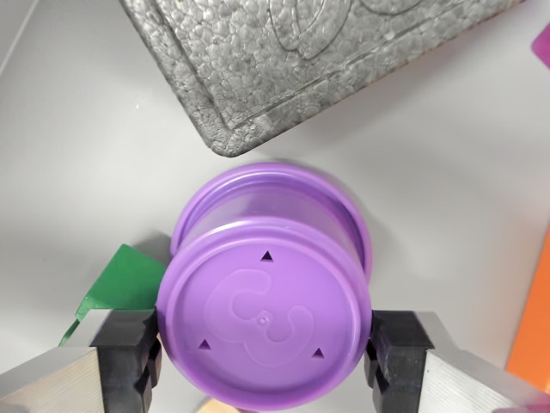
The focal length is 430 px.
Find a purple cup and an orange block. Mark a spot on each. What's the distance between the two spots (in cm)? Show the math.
Purple cup: pixel (264, 301), depth ≈ 10.4 cm
Orange block: pixel (529, 356), depth ≈ 13.9 cm
Offset across the image ≈ 8.6 cm
Depth offset = 13.9 − 10.4 = 3.5 cm
Total distance = √(offset across the image² + depth offset²) = √(8.6² + 3.5²) = 9.3 cm
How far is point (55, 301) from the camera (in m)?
0.135
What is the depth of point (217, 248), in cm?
9.8
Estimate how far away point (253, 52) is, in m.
0.094
